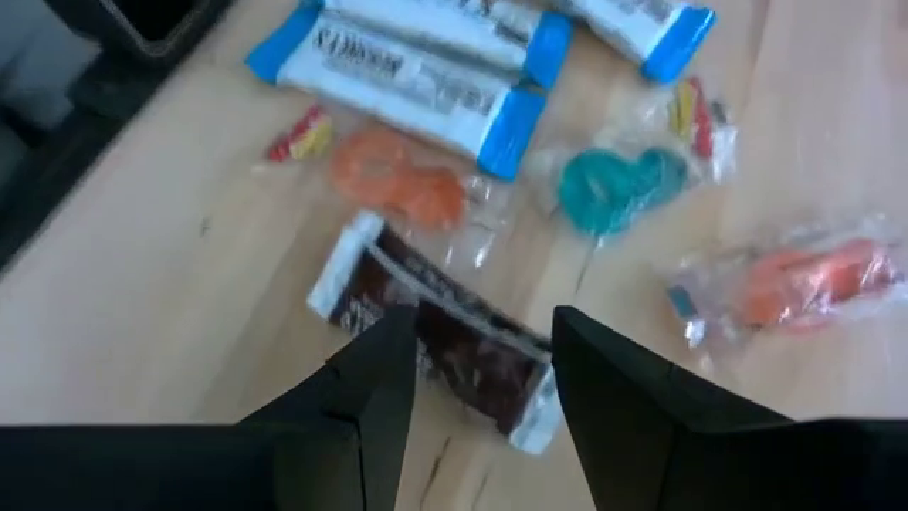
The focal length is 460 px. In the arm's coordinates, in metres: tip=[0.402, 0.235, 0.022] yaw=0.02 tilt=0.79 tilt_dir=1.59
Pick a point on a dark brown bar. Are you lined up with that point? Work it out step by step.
Dark brown bar: pixel (441, 341)
Spot straight below the gripper: (495, 339)
Error right in the picture ≈ -0.013 m
Error up in the picture ≈ 0.000 m
Picture right, in the arm's axes = (cos(yaw), sin(yaw)) = (cos(0.02), sin(0.02)) = (1.000, 0.020)
Picture up, in the arm's axes = (-sin(yaw), cos(yaw)) = (-0.020, 1.000)
Move = error right · picture right + error up · picture up = -0.013 · (1.000, 0.020) + 0.000 · (-0.020, 1.000) = (-0.013, 0.000) m
Target = tip + move = (0.402, 0.235) + (-0.013, 0.000) = (0.389, 0.235) m
Length of the move = √((-0.013)² + 0.000²) = 0.013 m
Lined up (within 0.02 m)? 0.013 < 0.02, so yes
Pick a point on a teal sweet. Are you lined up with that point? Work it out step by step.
Teal sweet: pixel (617, 182)
Spot straight below the gripper: (495, 339)
Error right in the picture ≈ 0.038 m
Error up in the picture ≈ 0.048 m
Picture right, in the arm's axes = (cos(yaw), sin(yaw)) = (cos(0.02), sin(0.02)) = (1.000, 0.020)
Picture up, in the arm's axes = (-sin(yaw), cos(yaw)) = (-0.020, 1.000)
Move = error right · picture right + error up · picture up = 0.038 · (1.000, 0.020) + 0.048 · (-0.020, 1.000) = (0.037, 0.049) m
Target = tip + move = (0.402, 0.235) + (0.037, 0.049) = (0.439, 0.284) m
Length of the move = √(0.037² + 0.049²) = 0.061 m
Lined up (within 0.02 m)? 0.061 ≥ 0.02, so no
